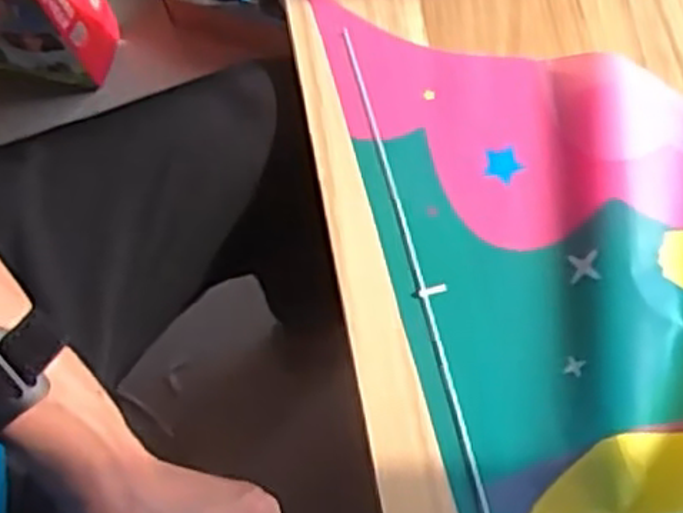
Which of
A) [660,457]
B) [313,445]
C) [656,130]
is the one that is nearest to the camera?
[660,457]

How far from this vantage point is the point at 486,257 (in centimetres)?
57.2

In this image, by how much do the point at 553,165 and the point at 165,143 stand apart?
9.74 inches

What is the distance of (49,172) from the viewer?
0.57m

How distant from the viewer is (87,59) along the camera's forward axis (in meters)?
1.12

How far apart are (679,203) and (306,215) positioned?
30.3cm

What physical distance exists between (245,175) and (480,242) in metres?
0.16

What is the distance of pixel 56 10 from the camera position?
3.325ft

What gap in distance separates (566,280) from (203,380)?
612mm

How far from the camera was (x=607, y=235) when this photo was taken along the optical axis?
54.5 centimetres

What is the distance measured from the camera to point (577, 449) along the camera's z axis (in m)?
0.53

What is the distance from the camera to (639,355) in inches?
20.83

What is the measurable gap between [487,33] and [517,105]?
2.31 inches

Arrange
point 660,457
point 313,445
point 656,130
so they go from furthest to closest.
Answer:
point 313,445 > point 656,130 > point 660,457

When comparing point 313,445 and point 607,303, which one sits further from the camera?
point 313,445

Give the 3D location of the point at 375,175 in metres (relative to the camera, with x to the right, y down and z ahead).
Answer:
(0.022, -0.053, 0.597)

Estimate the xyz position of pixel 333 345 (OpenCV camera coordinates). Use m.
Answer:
(-0.008, 0.098, 1.029)

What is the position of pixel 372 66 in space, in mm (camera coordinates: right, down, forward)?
(21, -127, 607)

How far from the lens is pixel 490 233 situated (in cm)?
57.4

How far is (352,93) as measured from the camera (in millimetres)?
611

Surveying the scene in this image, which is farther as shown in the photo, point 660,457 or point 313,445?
point 313,445

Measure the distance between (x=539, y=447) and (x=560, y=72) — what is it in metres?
0.24
